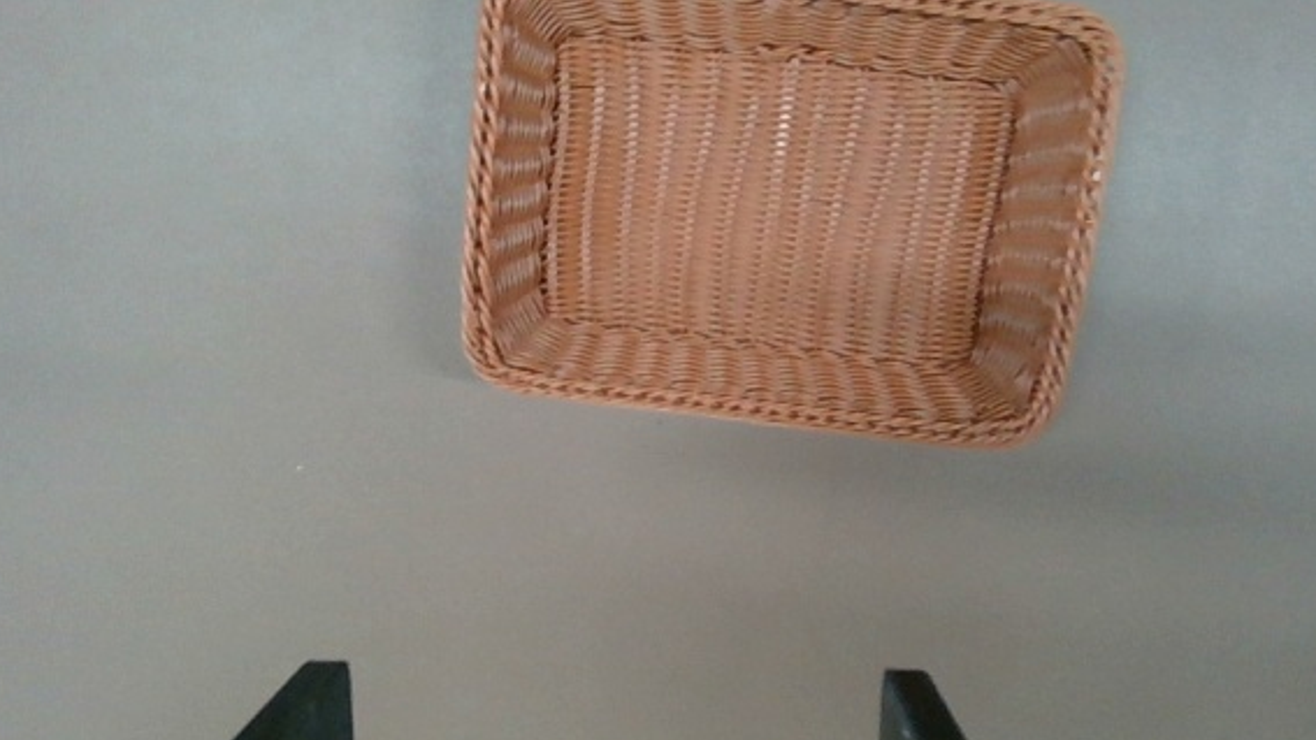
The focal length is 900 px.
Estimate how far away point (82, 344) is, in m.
0.576
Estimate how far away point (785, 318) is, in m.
0.568
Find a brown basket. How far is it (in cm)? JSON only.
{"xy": [774, 193], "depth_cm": 55.1}
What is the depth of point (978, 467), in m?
0.593
